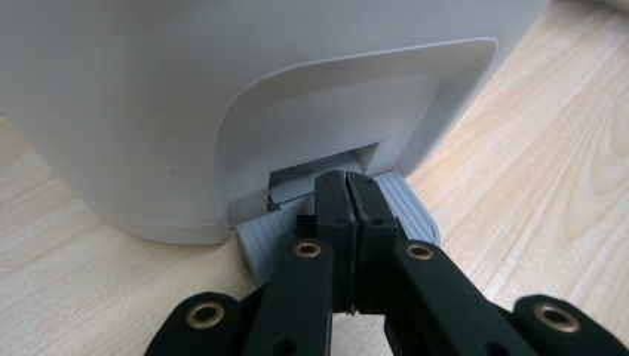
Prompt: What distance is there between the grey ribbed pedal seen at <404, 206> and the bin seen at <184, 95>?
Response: Straight line: 73 mm.

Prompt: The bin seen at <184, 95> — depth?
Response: The bin seen at <184, 95> sits about 54 mm away.

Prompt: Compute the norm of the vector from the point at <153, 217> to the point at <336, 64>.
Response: It comes to 65 mm.

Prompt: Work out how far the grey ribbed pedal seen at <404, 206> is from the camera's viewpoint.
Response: About 101 mm from the camera.

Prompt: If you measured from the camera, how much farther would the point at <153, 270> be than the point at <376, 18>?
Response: The gap is 52 mm.

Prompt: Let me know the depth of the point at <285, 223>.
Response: Maybe 95 mm.

